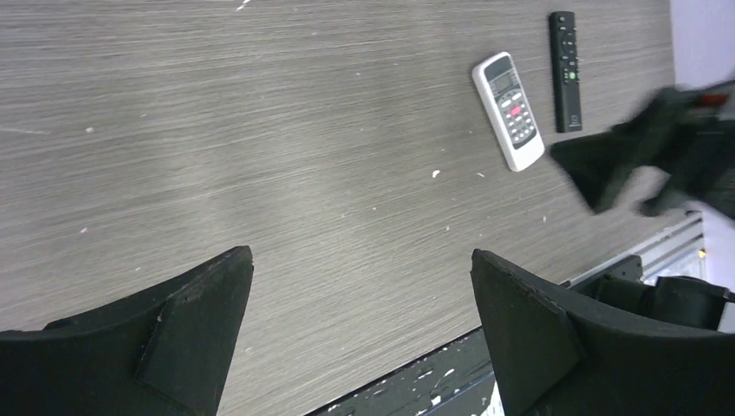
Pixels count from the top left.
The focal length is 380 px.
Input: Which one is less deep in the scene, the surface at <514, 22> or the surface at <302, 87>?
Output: the surface at <302, 87>
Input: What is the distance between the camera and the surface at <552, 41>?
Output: approximately 47 centimetres
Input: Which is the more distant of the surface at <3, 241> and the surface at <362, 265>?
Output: the surface at <362, 265>
